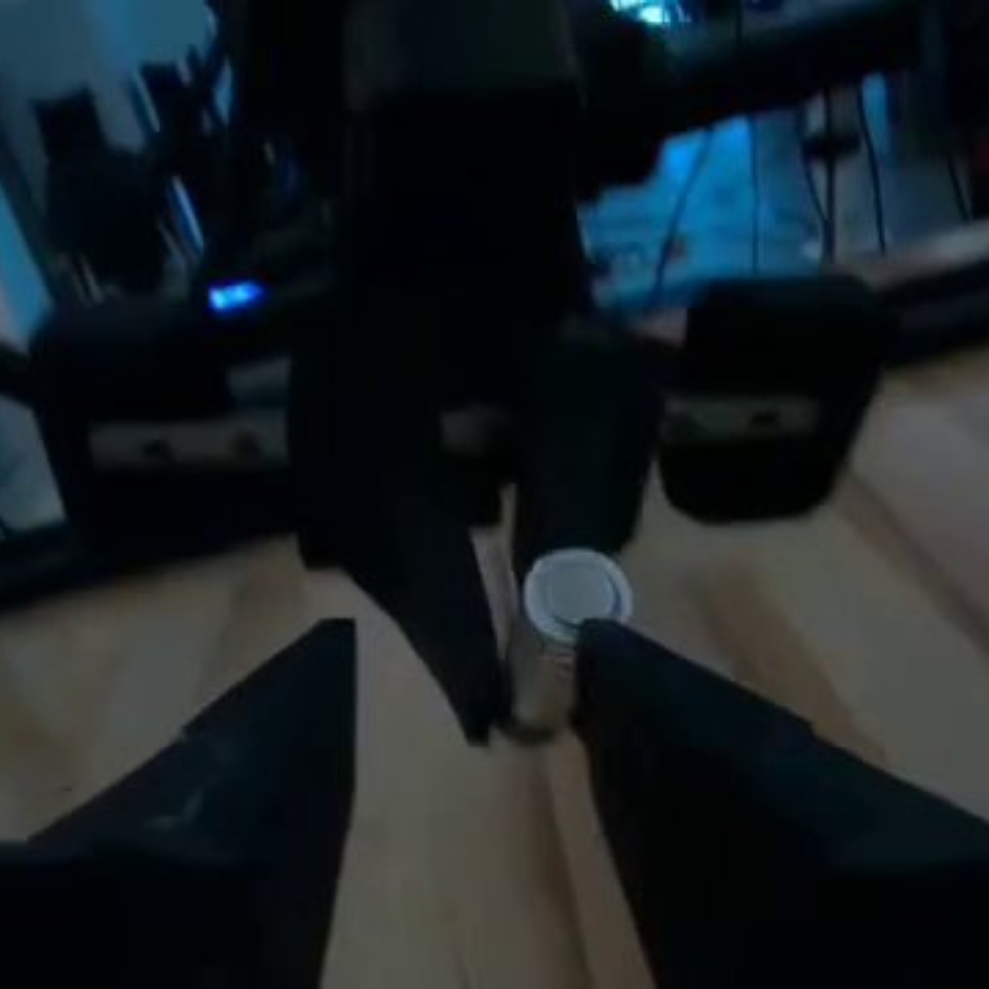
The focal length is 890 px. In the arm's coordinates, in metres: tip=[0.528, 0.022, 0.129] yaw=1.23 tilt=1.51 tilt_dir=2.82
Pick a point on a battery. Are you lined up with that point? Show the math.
Battery: pixel (578, 586)
Going straight down, the gripper lands: below the image
Gap right in the image ≈ 0.015 m
Gap up in the image ≈ 0.019 m
Image right, in the arm's axes = (cos(yaw), sin(yaw)) = (cos(1.23), sin(1.23)) = (0.334, 0.942)
Image up, in the arm's axes = (-sin(yaw), cos(yaw)) = (-0.942, 0.334)
Move = gap right × image right + gap up × image up = 0.015 × (0.334, 0.942) + 0.019 × (-0.942, 0.334) = (-0.013, 0.020) m
Target = tip + move = (0.528, 0.022) + (-0.013, 0.020) = (0.515, 0.042) m
Length of the move = √((-0.013)² + 0.020²) = 0.024 m
Lined up (within 0.02 m)? 0.024 ≥ 0.02, so no
